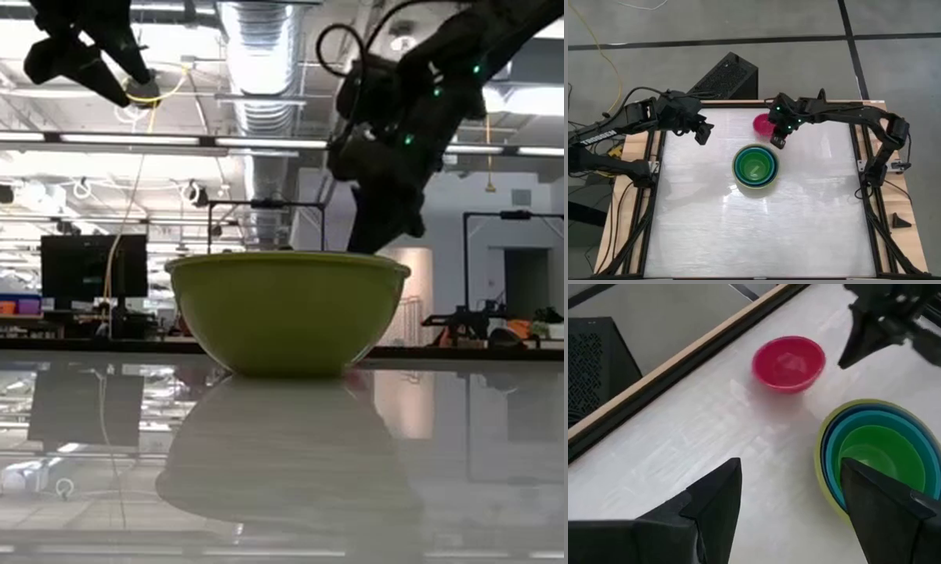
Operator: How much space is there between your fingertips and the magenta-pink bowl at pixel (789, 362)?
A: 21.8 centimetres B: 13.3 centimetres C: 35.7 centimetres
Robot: C
